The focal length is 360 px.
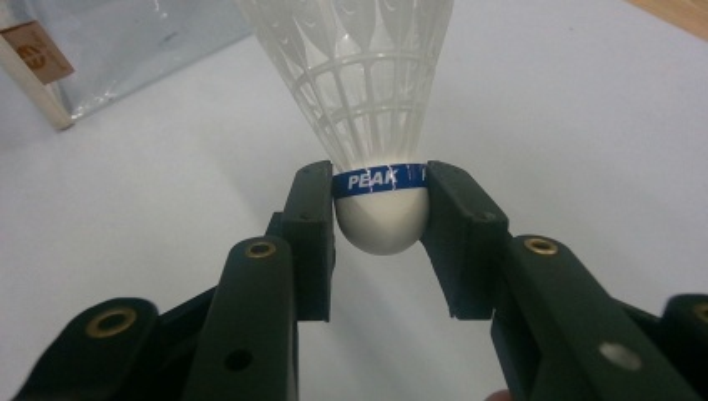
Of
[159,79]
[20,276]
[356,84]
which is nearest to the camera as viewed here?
[356,84]

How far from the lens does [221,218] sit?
0.624 feet

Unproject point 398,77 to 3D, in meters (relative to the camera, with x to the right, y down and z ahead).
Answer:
(0.012, -0.032, 0.095)

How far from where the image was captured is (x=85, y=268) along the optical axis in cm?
18.1

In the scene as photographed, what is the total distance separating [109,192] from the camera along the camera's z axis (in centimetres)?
20.0

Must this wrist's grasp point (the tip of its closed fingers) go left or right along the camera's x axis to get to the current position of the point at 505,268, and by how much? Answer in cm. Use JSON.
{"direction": "right", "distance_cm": 2.2}

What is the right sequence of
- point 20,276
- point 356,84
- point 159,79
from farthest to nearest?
point 159,79, point 20,276, point 356,84

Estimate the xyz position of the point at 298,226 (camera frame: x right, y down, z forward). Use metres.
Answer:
(-0.012, 0.005, 0.076)

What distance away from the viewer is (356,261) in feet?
0.577

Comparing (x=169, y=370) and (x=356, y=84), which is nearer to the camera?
(x=169, y=370)

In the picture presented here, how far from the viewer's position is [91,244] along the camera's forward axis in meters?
0.186

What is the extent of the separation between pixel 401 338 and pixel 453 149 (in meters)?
0.106

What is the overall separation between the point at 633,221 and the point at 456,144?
0.095 meters

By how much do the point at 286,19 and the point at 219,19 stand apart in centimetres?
21.2

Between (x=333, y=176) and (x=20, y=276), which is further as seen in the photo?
(x=20, y=276)

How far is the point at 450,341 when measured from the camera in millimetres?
157

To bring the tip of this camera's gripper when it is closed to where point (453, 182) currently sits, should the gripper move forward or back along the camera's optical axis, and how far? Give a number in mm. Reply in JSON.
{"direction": "back", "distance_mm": 19}

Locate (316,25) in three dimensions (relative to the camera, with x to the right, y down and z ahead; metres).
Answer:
(-0.009, -0.043, 0.090)

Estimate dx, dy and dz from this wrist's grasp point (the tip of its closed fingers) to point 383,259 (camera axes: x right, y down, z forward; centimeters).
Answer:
(0.6, 2.2, 6.4)

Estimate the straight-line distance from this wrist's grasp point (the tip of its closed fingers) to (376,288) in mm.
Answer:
67

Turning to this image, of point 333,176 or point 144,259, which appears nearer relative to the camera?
point 333,176

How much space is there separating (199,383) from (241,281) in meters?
0.020

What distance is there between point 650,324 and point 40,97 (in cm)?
27.9

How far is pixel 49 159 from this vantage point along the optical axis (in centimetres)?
21.2

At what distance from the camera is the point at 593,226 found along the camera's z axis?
0.179 metres

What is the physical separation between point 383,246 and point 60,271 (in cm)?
17.5

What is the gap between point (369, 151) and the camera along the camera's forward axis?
100mm
